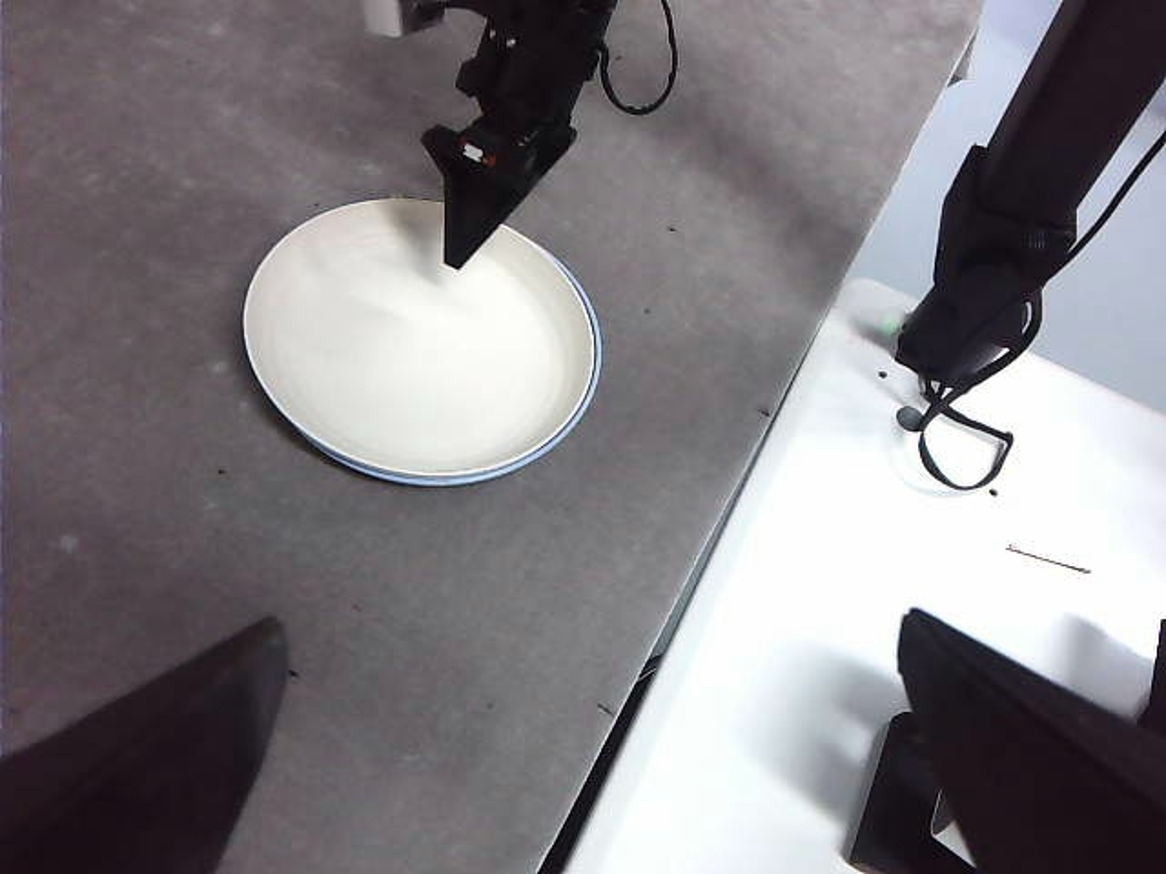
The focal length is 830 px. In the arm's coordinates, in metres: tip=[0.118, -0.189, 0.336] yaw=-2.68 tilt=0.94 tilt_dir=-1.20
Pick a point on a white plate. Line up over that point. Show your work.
White plate: at (430, 374)
Spot straight below the gripper: (524, 869)
Offset right in the picture ≈ -0.070 m
Offset up in the picture ≈ 0.268 m
Picture right, in the arm's axes = (cos(yaw), sin(yaw)) = (cos(-2.68), sin(-2.68)) = (-0.895, -0.445)
Picture up, in the arm's axes = (-sin(yaw), cos(yaw)) = (0.445, -0.895)
Move = offset right × picture right + offset up × picture up = -0.070 × (-0.895, -0.445) + 0.268 × (0.445, -0.895) = (0.182, -0.209) m
Goal = tip + move = (0.118, -0.189) + (0.182, -0.209) = (0.300, -0.398) m
Distance to move = √(0.182² + (-0.209)²) = 0.277 m
Lined up already (within 0.02 m)? 0.277 ≥ 0.02, so no
